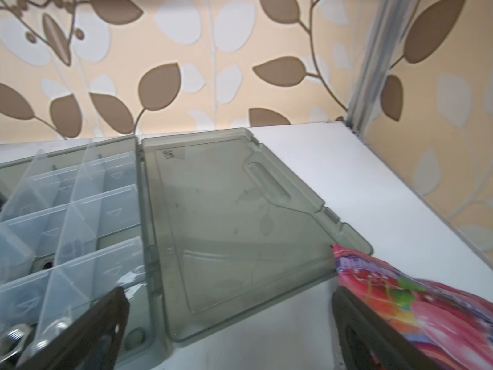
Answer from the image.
the silver nut seen at 11,339 vertical misalignment, end effector frame: 97 mm down
the silver nut seen at 11,339 lateral side vs the fingertips: left
forward fingertip travel left to the silver nut seen at 11,339: 36 mm
